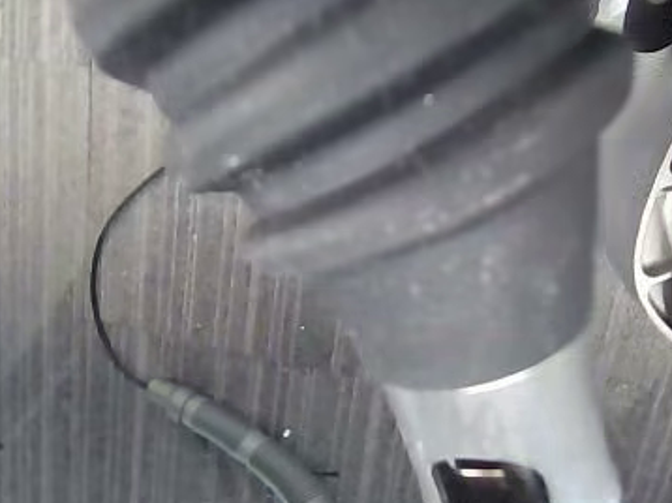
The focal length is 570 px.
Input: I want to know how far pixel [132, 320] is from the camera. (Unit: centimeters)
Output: The camera is 71.8cm from pixel [132, 320].
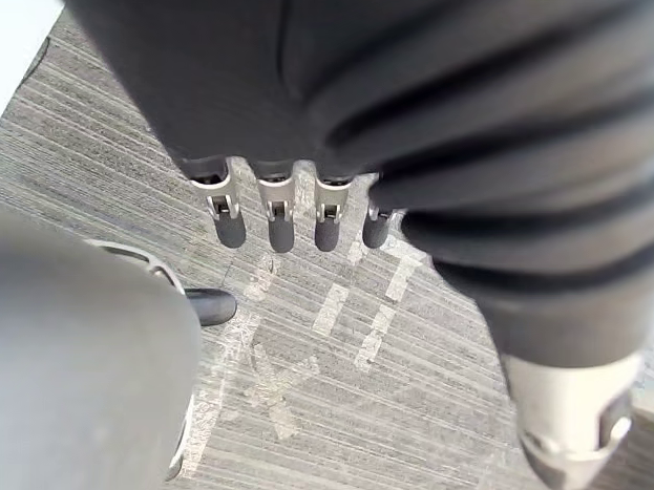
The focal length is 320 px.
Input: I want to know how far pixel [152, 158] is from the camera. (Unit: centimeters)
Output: The camera is 63.6cm from pixel [152, 158].
